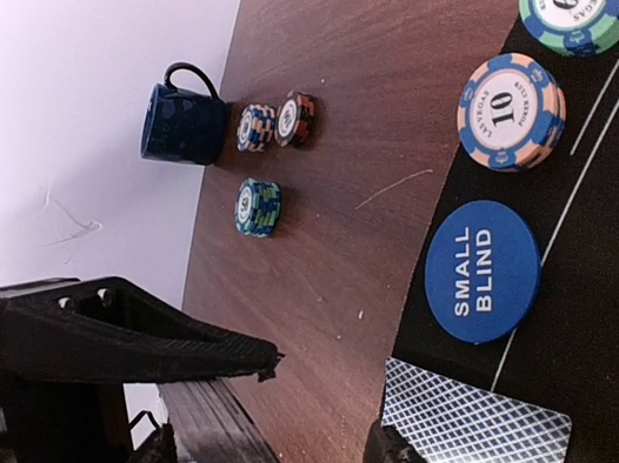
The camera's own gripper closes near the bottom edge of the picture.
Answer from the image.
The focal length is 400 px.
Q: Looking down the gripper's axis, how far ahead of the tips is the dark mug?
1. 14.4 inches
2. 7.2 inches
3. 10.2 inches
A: 1
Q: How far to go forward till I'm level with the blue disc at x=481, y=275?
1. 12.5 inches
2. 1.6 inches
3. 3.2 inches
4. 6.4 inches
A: 2
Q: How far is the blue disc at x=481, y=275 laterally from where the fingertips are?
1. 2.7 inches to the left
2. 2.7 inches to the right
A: 2
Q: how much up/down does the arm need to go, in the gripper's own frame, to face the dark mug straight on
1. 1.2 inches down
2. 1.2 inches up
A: 2
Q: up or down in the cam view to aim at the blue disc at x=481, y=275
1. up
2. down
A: 1
